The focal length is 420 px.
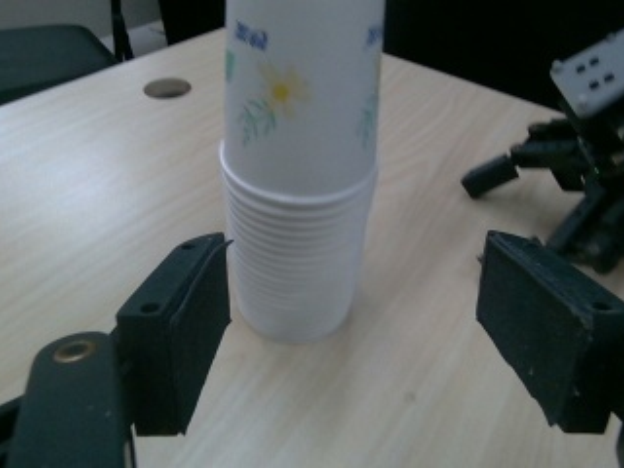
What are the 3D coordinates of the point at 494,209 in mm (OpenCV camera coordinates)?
(147, -20, 341)

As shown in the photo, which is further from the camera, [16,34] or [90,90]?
[16,34]

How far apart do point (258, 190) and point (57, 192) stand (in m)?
0.23

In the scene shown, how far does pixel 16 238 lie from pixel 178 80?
25.0cm

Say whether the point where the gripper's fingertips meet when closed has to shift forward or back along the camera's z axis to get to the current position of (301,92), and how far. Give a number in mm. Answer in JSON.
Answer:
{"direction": "forward", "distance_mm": 33}

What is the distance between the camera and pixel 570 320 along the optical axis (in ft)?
0.23

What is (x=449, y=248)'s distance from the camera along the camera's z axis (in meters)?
0.31

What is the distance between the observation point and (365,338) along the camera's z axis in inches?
9.83

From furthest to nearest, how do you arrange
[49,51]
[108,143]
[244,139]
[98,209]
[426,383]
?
[49,51]
[108,143]
[98,209]
[426,383]
[244,139]

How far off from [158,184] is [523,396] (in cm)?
29.0

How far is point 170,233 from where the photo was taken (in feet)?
0.98

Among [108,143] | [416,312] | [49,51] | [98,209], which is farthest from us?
[49,51]

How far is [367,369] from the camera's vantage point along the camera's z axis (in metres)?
0.24

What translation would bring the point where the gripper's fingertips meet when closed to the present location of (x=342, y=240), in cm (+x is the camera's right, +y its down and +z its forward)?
(0.4, -0.4, 8.3)

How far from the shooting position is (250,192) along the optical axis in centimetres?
17.8

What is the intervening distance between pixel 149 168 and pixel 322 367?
22.2 centimetres

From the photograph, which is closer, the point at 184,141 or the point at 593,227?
the point at 593,227

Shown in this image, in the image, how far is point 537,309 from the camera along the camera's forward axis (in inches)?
3.07

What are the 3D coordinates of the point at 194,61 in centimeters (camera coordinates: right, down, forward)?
(-13.9, -20.4, 49.9)

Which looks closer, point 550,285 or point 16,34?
point 550,285

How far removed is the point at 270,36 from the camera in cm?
13.7

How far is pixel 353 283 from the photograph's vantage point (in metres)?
0.24

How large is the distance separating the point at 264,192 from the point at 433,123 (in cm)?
30.7

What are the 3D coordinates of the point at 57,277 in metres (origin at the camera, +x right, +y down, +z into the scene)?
(-0.161, 0.028, 0.267)

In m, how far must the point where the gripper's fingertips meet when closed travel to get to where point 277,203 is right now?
0.07

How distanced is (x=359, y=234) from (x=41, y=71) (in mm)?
1027

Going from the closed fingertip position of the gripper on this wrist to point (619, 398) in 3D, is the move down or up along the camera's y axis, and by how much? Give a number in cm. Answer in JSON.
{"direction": "down", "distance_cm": 1.9}
